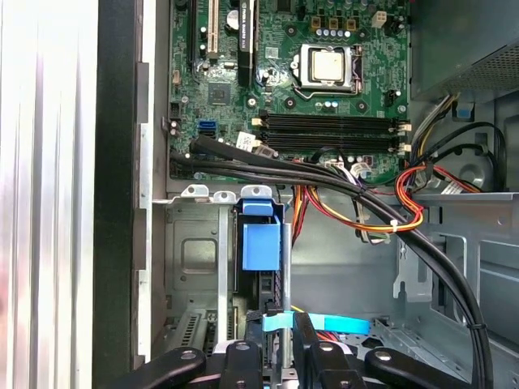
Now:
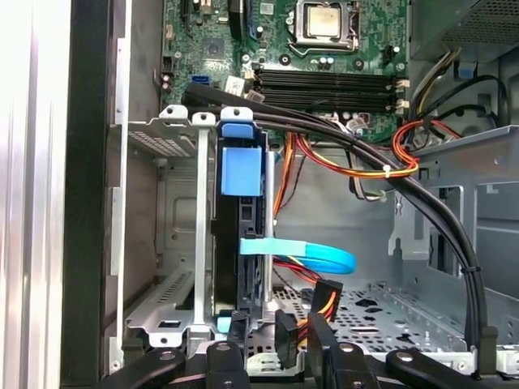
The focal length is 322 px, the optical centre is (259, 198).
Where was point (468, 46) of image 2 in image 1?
[466, 90]
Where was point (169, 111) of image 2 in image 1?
[191, 190]
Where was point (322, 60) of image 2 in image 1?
[326, 103]
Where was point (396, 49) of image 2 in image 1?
[398, 93]
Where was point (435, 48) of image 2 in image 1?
[435, 92]
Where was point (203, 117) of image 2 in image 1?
[224, 196]
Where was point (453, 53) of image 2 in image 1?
[452, 96]
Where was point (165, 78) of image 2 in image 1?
[173, 124]
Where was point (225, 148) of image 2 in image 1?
[245, 225]
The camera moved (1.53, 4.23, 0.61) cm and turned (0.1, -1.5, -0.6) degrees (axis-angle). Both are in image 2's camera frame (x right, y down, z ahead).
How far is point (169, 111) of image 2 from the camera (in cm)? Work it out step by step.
In image 1: (191, 190)
Lens distortion: small
Corrected for the turn = (191, 190) rotated by (-0.1, 1.5, 0.6) degrees = (200, 190)
Shift in y = 190 - 111 = 79 px
Pixels from centre = 190 - 198 = -8 px
Depth = (focal length · move down - pixels from centre · move ahead) / shift = (322 · 4.23 - (-8) · 0.61) / 79 = (1362.06 - (-4.88)) / 79 = 1366.94 / 79 = 17.3 cm
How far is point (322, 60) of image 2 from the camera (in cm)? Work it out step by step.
In image 1: (326, 103)
Lens distortion: small
Corrected for the turn = (326, 103) rotated by (-0.1, 1.5, 0.6) degrees = (336, 104)
Shift in y = 104 - 60 = 44 px
Pixels from centre = 104 - 198 = -94 px
Depth = (focal length · move down - pixels from centre · move ahead) / shift = (322 · 4.23 - (-94) · 0.61) / 44 = (1362.06 - (-57.34)) / 44 = 1419.4 / 44 = 32.3 cm
